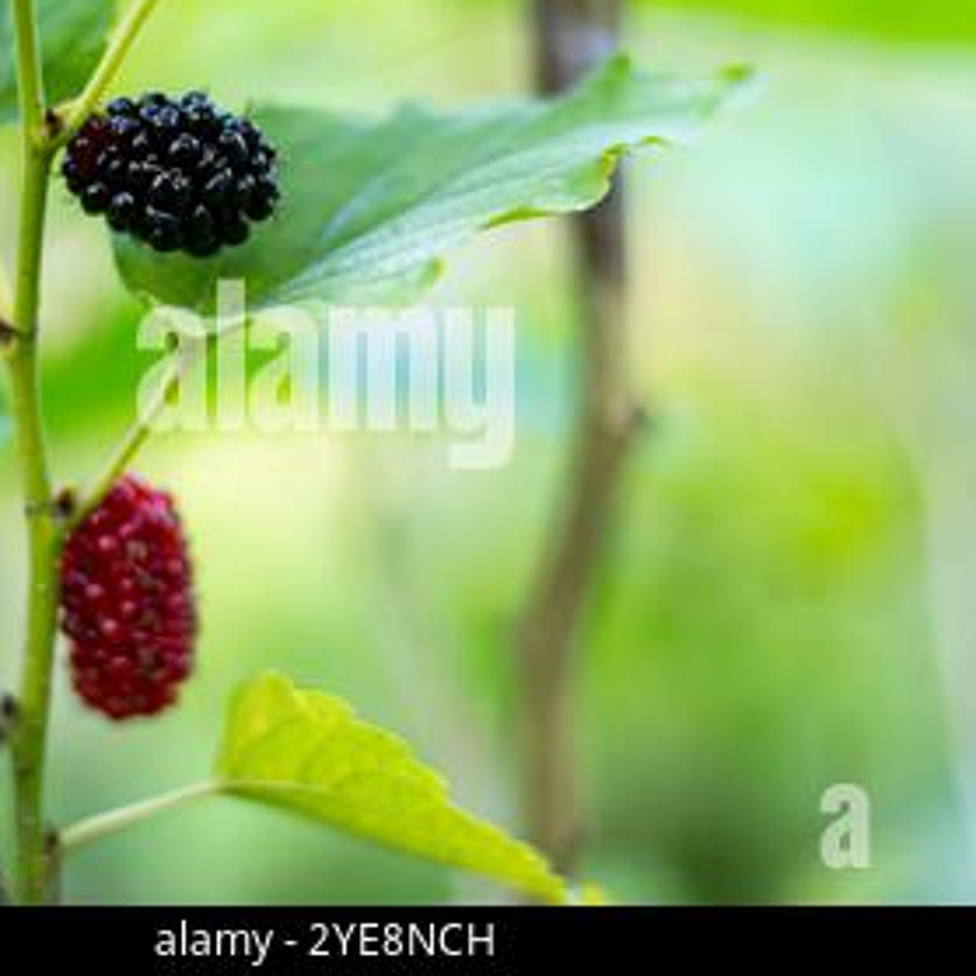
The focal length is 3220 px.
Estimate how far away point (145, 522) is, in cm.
31.6
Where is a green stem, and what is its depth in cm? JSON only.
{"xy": [29, 362], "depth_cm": 29.3}
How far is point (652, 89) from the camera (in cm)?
32.5
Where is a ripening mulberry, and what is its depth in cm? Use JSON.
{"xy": [127, 603], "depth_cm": 31.2}
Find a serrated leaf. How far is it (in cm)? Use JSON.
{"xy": [425, 187], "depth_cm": 32.0}
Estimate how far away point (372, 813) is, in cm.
31.4
